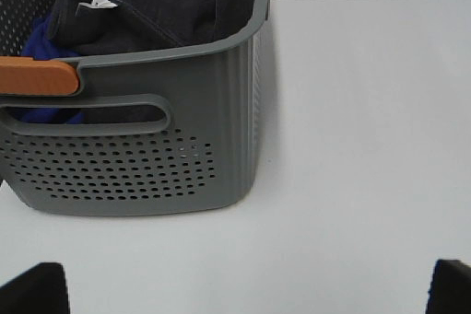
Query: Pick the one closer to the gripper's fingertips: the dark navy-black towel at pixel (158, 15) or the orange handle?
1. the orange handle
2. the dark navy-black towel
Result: 1
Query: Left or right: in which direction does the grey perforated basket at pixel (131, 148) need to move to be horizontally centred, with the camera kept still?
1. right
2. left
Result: 1
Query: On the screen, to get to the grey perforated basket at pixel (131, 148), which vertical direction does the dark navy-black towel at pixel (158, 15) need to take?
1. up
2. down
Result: 2
